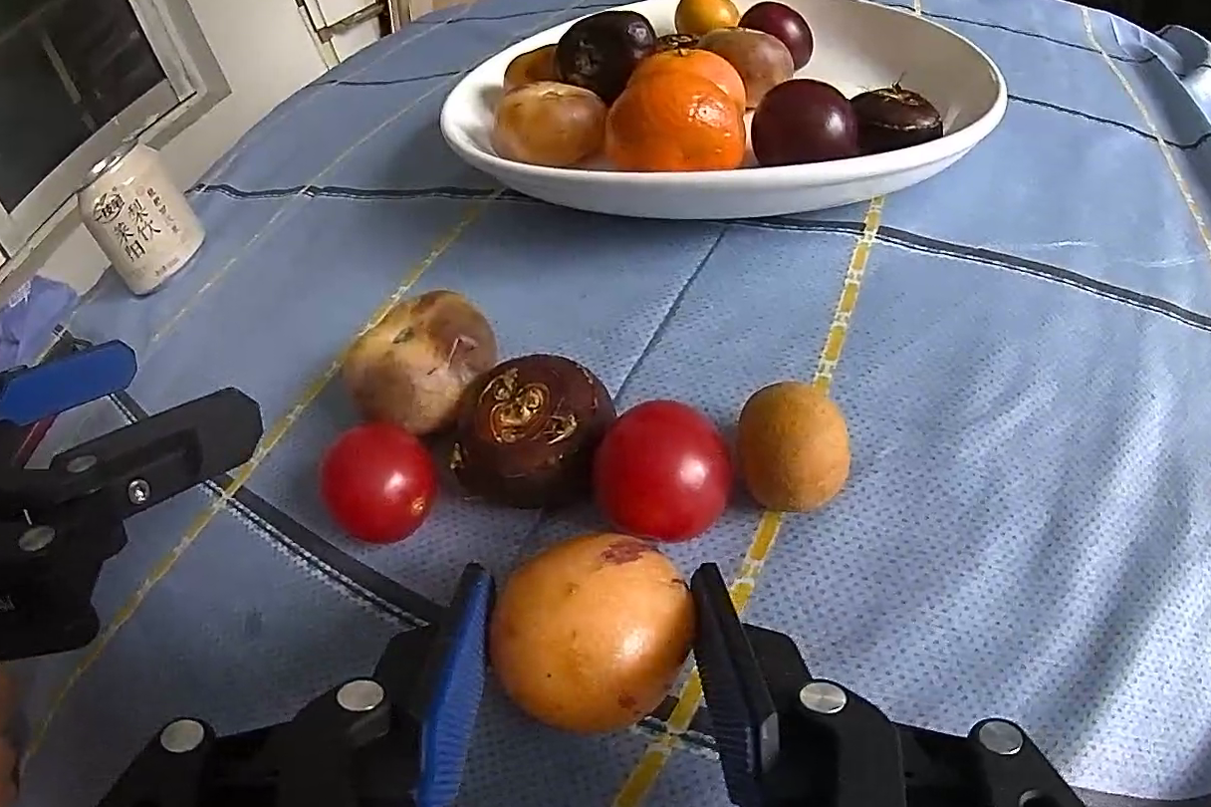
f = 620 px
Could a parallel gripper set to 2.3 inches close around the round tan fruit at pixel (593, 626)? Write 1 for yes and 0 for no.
1
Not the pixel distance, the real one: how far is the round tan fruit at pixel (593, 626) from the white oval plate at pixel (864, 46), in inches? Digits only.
12.9
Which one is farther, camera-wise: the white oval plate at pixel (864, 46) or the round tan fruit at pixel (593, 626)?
white oval plate
